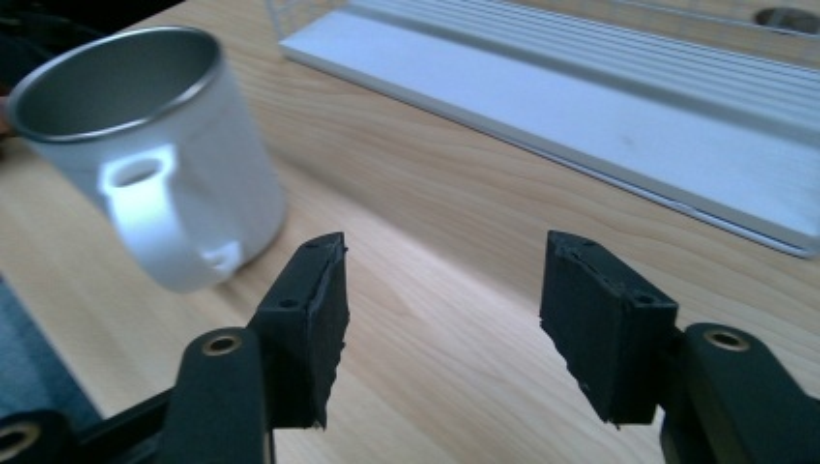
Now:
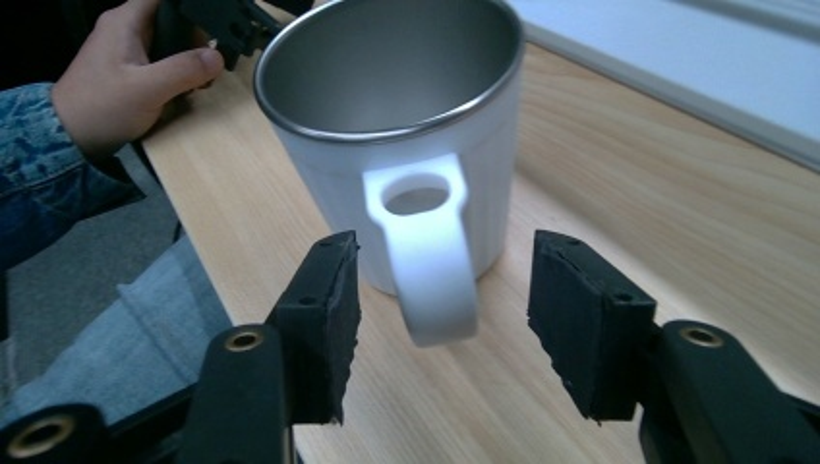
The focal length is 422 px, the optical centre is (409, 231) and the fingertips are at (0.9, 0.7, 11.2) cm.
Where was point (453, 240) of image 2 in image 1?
[161, 199]
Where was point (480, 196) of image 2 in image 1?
[227, 183]
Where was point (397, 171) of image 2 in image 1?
[125, 159]
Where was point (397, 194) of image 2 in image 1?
[129, 177]
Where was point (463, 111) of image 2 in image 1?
[169, 109]
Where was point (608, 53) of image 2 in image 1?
[369, 74]
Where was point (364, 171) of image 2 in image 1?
[101, 163]
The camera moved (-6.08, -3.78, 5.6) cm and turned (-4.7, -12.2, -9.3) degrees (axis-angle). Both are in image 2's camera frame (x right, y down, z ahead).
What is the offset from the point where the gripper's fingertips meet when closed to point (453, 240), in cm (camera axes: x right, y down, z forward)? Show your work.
Same point in image 1: (161, 199)
Lens distortion: small
Without the rotation = (161, 199) rotated by (4.7, 12.2, 9.3) degrees = (278, 139)
Disparity in x = 278 − 453 = -175 px
Pixels from centre = 278 − 409 = -131 px
Depth = (focal length × move right − pixels from centre × move ahead) ÷ disparity = (422 × (-6.08) − (-131) × 5.6) ÷ (-175) = (-2565.76 − (-733.6)) ÷ (-175) = -1832.16 ÷ (-175) = 10.5 cm
Right of the camera = (x − centre x) × depth ÷ focal length = (453 − 409) × 10.5 ÷ 422 = 1.1 cm
Down from the camera = (y − centre y) × depth ÷ focal length = (240 − 231) × 10.5 ÷ 422 = 0.2 cm
From the fingertips = (right, down, depth) − fingertips = (1.1, 0.2, 10.5) − (0.9, 0.7, 11.2) = (0.2, -0.5, -0.7) cm
Between the fingers? yes
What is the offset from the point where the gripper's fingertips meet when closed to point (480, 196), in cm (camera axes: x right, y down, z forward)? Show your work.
Same point in image 1: (227, 183)
Lens distortion: small
Without the rotation = (227, 183) rotated by (4.7, 12.2, 9.3) degrees = (336, 131)
Disparity in x = 336 − 480 = -144 px
Pixels from centre = 336 − 409 = -73 px
Depth = (focal length × move right − pixels from centre × move ahead) ÷ disparity = (422 × (-6.08) − (-73) × 5.6) ÷ (-144) = (-2565.76 − (-408.8)) ÷ (-144) = -2156.96 ÷ (-144) = 15.0 cm
Right of the camera = (x − centre x) × depth ÷ focal length = (480 − 409) × 15.0 ÷ 422 = 2.5 cm
Down from the camera = (y − centre y) × depth ÷ focal length = (196 − 231) × 15.0 ÷ 422 = -1.2 cm
From the fingertips = (right, down, depth) − fingertips = (2.5, -1.2, 15.0) − (0.9, 0.7, 11.2) = (1.6, -1.9, 3.8) cm
Between the fingers? no
